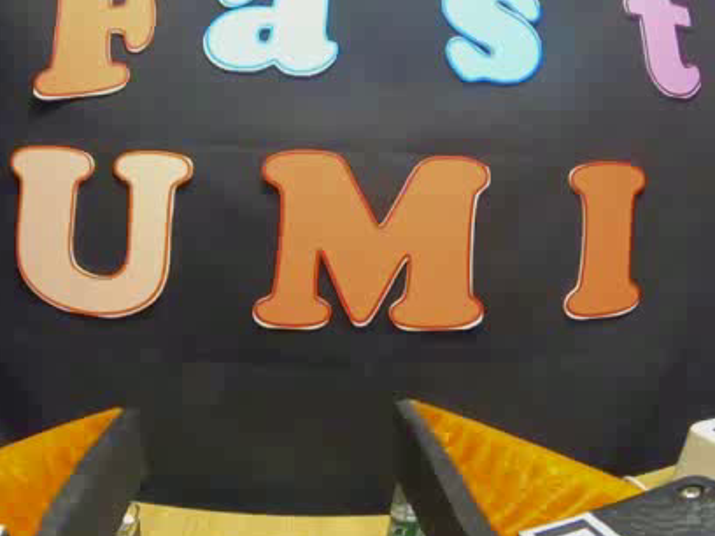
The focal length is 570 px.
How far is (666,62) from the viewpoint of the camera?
0.82 m

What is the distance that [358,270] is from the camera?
2.788 ft

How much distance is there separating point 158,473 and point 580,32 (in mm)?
1103

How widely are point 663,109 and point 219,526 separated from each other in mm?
1036

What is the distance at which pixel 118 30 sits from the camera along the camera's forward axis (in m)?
0.78

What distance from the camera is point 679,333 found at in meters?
0.86

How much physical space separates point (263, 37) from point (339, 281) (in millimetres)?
451

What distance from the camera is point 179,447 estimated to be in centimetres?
86.7

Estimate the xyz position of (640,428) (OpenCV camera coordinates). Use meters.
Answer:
(0.510, 0.358, 0.889)

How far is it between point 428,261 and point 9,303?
69.3 centimetres

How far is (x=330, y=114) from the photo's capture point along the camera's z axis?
0.82 m

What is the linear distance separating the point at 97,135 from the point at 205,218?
237 mm

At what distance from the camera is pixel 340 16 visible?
807 mm

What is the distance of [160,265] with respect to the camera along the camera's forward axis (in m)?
0.83

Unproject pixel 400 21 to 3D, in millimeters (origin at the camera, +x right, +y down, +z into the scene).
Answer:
(79, -437, 809)

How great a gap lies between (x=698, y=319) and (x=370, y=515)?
660mm

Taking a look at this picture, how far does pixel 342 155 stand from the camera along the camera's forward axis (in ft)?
2.71

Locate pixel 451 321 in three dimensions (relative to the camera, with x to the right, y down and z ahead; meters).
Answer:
(0.146, 0.099, 0.869)
